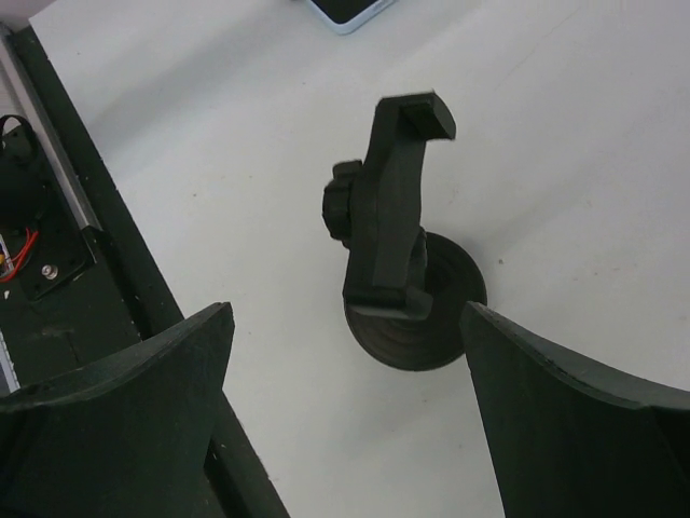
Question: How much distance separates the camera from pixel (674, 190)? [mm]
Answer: about 333 mm

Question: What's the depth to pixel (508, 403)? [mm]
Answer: about 105 mm

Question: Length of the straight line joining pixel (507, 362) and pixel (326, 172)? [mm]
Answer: about 310 mm

